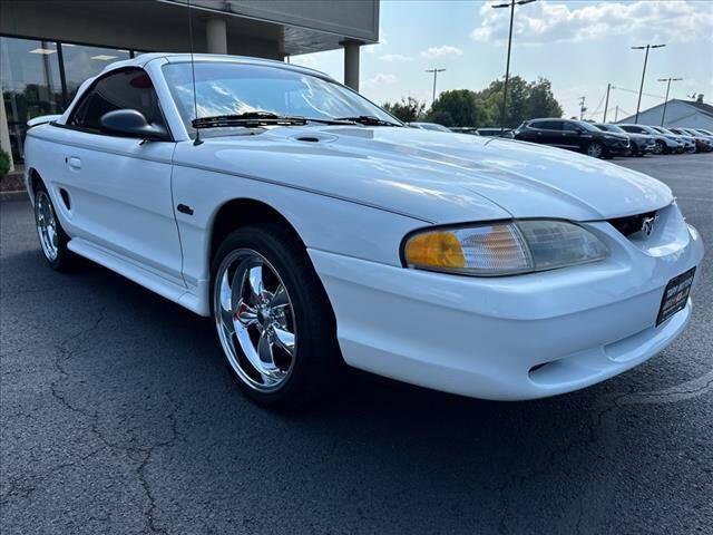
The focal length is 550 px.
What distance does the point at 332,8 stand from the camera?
1459cm

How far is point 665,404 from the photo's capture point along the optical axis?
2.49 metres

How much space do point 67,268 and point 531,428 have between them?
12.5ft

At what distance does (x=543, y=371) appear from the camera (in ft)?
5.78

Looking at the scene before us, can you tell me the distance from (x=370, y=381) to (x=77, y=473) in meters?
1.30

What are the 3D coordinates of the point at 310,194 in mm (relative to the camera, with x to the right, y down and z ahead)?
(-169, -267, 2025)

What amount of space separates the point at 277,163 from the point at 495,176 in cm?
84

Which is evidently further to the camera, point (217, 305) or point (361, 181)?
point (217, 305)

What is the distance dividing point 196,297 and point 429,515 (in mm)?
1512

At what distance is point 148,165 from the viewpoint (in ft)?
9.37

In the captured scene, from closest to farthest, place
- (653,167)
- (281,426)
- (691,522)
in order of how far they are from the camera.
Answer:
(691,522), (281,426), (653,167)

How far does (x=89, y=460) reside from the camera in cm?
210

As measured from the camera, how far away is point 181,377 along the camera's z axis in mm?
2768

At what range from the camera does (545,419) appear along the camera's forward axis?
238 centimetres

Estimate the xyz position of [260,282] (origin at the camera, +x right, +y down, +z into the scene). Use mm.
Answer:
(-426, 66, 2447)

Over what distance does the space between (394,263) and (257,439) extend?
989mm

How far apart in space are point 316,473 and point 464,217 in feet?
3.53

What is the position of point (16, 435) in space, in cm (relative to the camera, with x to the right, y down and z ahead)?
(-139, 69, 227)

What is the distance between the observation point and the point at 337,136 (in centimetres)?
270

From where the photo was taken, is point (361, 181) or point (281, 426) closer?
point (361, 181)

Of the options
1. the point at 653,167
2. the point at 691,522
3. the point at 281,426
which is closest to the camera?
the point at 691,522

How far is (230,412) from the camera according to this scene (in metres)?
2.44
